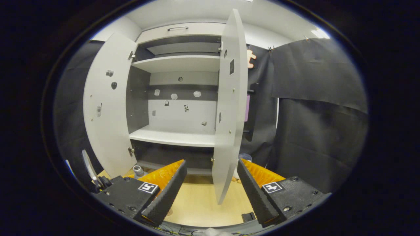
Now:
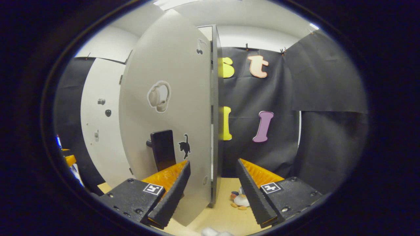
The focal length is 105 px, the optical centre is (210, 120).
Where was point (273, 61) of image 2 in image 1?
[260, 56]
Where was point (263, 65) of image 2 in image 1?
[251, 58]
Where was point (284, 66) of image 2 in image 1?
[269, 61]
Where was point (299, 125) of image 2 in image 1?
[277, 110]
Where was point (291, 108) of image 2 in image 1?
[271, 95]
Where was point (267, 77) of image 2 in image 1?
[253, 68]
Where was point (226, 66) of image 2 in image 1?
hidden
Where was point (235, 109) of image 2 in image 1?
hidden
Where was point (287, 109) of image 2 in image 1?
[268, 96]
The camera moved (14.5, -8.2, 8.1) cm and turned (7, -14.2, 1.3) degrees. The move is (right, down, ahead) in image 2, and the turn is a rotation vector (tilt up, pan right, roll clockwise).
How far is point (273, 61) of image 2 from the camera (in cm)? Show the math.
In image 1: (260, 56)
Lens distortion: too large to triangulate
Depth: about 68.6 cm
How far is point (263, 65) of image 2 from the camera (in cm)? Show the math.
In image 1: (251, 58)
Lens distortion: too large to triangulate
Depth: about 71.0 cm
